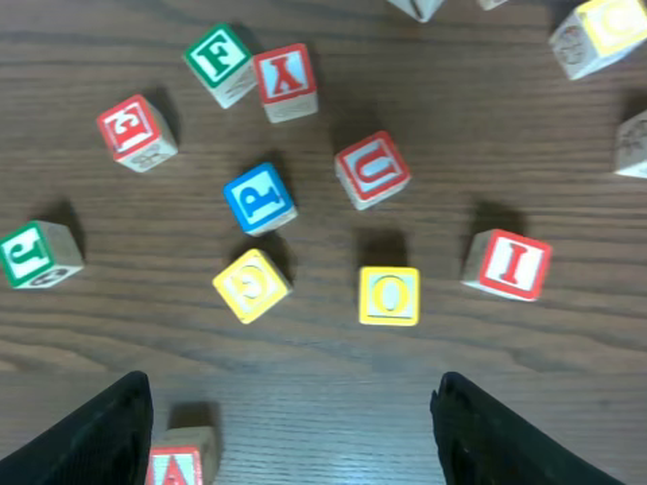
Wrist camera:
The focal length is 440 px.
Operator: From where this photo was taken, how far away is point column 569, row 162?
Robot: 262 mm.
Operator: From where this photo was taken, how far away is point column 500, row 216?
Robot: 261 mm.
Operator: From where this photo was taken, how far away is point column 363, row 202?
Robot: 238 mm.
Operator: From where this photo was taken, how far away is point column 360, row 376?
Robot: 257 mm.
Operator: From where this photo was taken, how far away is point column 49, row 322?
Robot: 263 mm.
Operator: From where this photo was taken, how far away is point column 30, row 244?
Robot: 236 mm.
